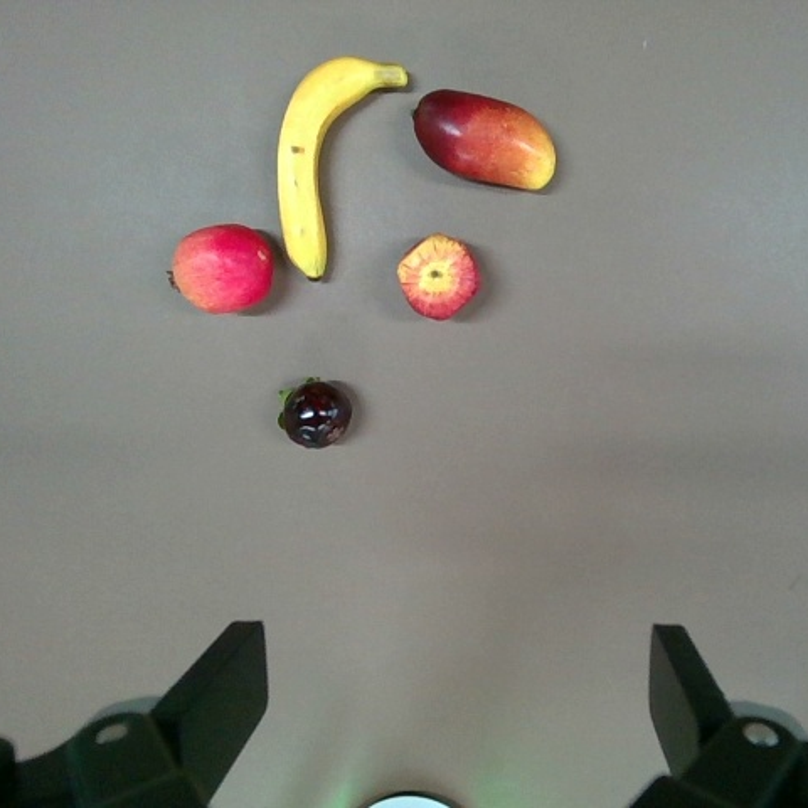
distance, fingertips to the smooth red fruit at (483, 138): 0.448 metres
